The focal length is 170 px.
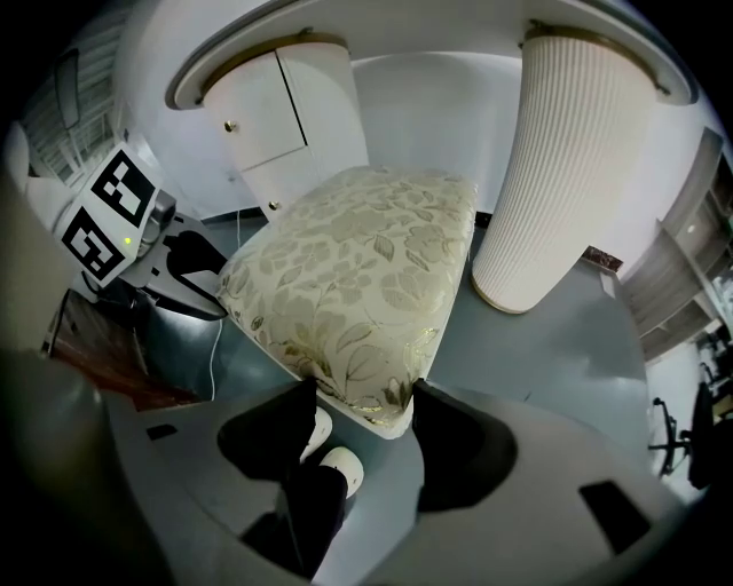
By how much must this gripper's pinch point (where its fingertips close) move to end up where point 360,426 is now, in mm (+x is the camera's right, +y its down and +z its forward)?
(-10, 297, 288)

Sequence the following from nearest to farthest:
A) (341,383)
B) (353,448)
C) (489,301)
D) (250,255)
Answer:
(341,383)
(250,255)
(353,448)
(489,301)

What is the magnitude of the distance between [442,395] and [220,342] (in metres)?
0.857

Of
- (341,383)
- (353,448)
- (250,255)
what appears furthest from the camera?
(353,448)

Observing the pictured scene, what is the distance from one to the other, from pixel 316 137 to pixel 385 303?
0.397 meters

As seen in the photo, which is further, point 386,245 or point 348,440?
point 348,440

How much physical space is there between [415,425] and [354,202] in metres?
0.194

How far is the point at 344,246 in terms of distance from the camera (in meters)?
0.134

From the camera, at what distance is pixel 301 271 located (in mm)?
126

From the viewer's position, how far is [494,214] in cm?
40.9

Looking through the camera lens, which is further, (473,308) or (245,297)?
(473,308)

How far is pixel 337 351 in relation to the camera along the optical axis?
0.096m

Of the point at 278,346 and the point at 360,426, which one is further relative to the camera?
the point at 360,426

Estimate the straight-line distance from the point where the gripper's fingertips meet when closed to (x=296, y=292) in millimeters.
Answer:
70

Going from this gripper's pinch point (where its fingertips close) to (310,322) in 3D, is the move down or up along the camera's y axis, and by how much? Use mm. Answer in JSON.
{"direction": "up", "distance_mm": 36}

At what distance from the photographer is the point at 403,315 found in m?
0.102

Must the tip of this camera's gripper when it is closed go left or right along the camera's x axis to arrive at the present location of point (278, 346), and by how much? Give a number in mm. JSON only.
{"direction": "left", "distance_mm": 51}

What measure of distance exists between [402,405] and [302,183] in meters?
0.444

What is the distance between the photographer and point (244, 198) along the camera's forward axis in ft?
3.554

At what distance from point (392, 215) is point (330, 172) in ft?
1.048

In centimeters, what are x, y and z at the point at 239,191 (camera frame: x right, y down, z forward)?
(-96.7, -78.9, 103.0)

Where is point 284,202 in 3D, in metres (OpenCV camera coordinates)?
(-0.203, -0.230, 0.374)

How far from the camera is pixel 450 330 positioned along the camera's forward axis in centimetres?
50.9

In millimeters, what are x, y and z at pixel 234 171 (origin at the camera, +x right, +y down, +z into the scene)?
(-926, -867, 877)

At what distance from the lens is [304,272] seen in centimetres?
12.5

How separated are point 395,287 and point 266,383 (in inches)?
23.36

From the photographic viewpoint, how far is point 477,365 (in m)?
0.432
